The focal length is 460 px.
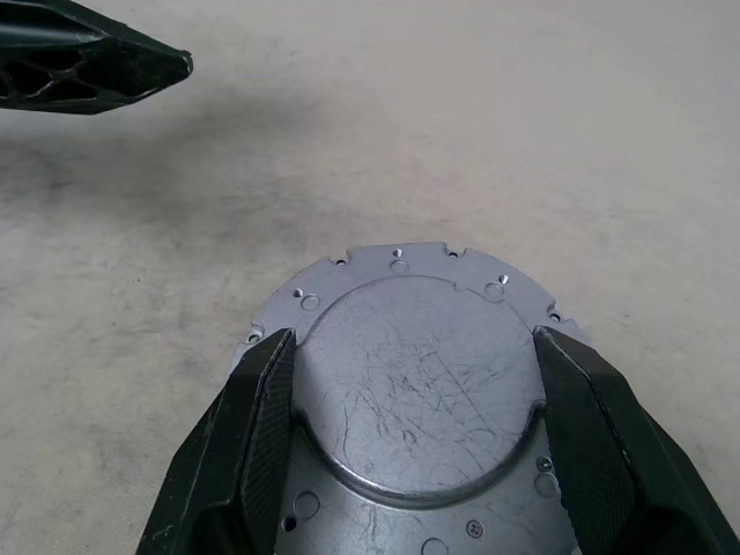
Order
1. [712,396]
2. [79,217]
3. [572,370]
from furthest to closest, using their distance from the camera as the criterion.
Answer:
[79,217] > [712,396] > [572,370]

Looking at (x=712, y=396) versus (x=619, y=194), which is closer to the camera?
(x=712, y=396)

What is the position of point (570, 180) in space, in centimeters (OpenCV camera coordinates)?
(8.0, -3.7, 17.7)

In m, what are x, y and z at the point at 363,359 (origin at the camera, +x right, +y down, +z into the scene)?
(0.000, 0.018, 0.103)

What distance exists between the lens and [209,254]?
15.6cm

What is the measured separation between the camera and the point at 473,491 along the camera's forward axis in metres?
0.085

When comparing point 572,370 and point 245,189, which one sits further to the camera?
point 245,189

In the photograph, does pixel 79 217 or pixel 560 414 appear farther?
pixel 79 217

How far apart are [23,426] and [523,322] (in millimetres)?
129

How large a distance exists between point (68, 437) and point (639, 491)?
0.411 ft

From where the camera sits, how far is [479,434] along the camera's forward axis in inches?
3.59

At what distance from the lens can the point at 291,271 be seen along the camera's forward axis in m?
0.152

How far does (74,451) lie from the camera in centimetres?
11.3

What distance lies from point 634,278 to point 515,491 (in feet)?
0.304

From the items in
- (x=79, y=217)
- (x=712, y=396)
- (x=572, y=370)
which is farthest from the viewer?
(x=79, y=217)

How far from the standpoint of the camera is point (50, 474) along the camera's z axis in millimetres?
110

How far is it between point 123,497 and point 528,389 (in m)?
0.096

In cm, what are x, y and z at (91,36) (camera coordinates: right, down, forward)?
(-6.8, -6.1, 11.4)

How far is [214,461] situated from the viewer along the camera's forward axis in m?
0.066

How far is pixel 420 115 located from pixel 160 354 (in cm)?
14.8

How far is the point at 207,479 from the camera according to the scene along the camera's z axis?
64 mm

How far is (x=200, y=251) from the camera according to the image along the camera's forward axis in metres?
0.156
